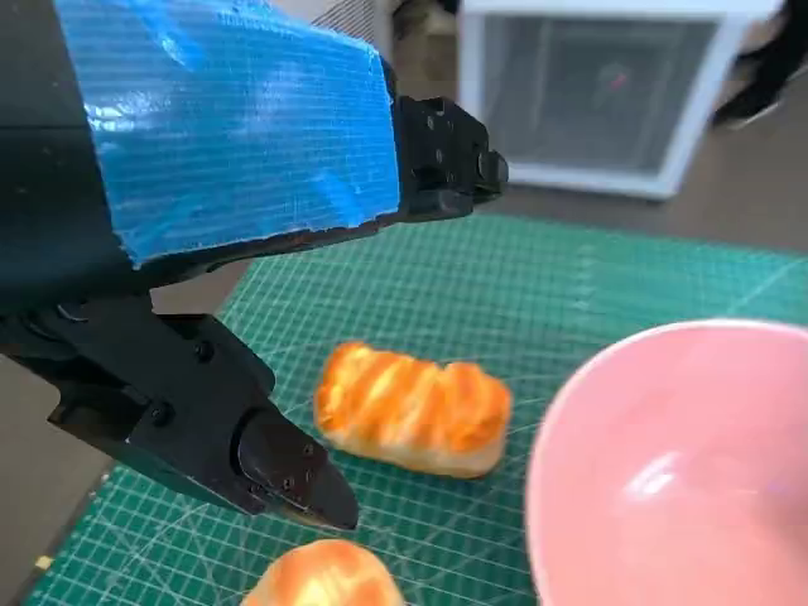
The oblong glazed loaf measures 5.9 cm across.
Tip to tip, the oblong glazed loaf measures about 10.7 cm.
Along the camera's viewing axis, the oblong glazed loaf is 26.4 cm out.
